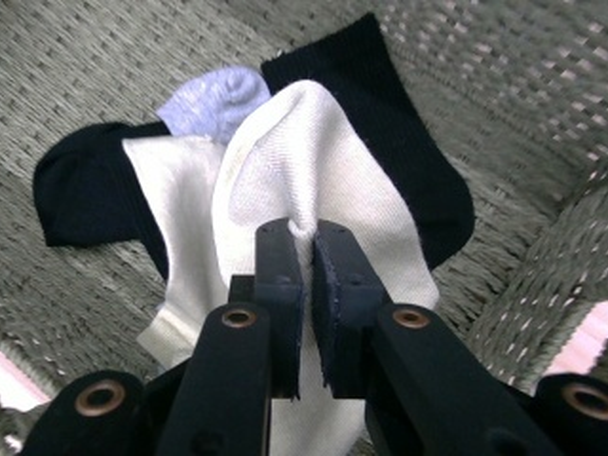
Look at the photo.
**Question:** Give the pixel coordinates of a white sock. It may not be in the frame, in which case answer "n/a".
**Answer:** (293, 162)

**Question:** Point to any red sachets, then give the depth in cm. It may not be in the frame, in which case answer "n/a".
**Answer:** n/a

